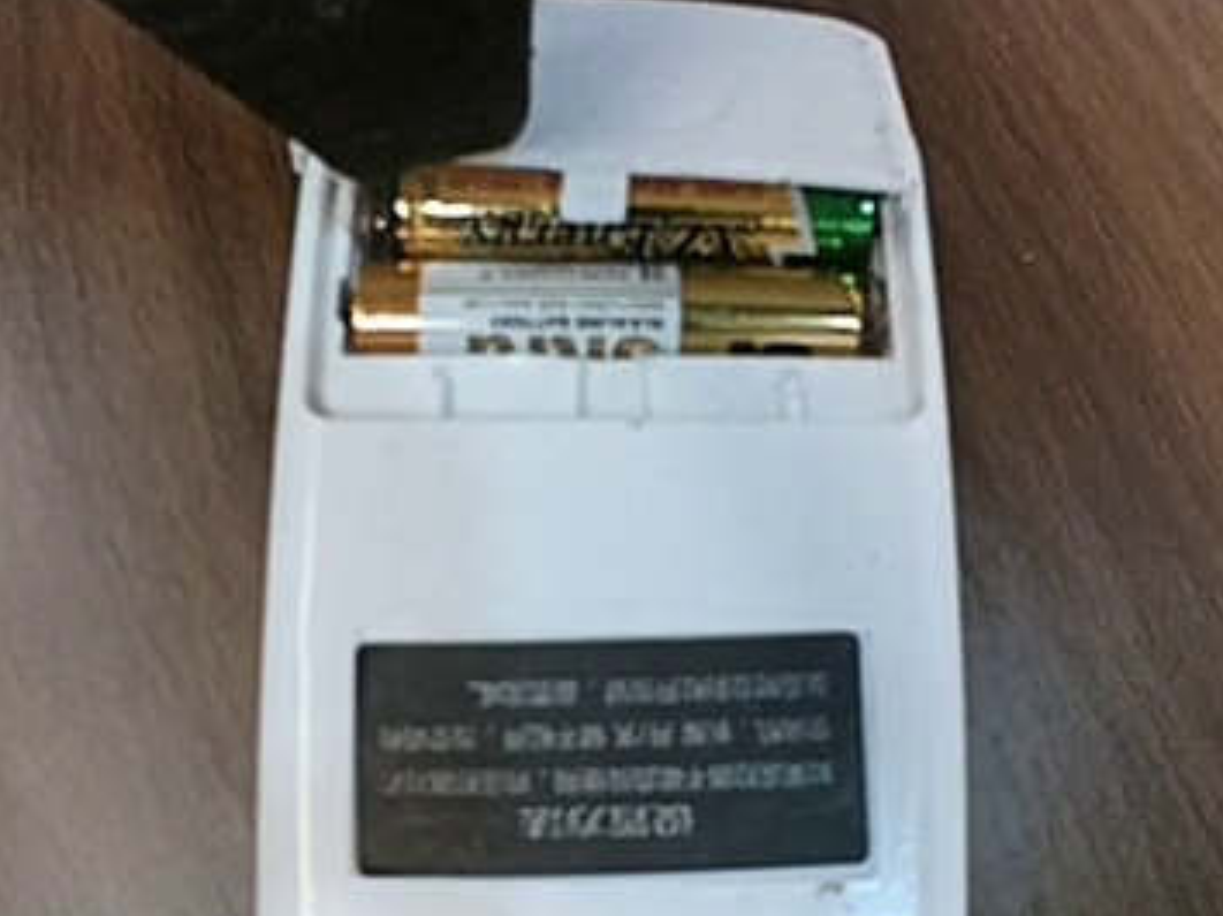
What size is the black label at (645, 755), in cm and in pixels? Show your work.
Physical size ≈ 3.6 cm
Opposite edges: (359, 764), (863, 749)
Apparent size = √((863 − 359)² + (764 − 749)²) = 504 px
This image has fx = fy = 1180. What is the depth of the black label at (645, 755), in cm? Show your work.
Distance from the camera = focal length × physical size ÷ apparent size = 1180 × 3.6 ÷ 504 = 8.4 cm
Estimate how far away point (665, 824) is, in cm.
8.1
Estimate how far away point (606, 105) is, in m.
0.09
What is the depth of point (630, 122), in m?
0.09
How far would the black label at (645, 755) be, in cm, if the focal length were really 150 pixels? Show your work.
Distance from the camera = focal length × physical size ÷ apparent size = 150 × 3.6 ÷ 504 = 1.1 cm
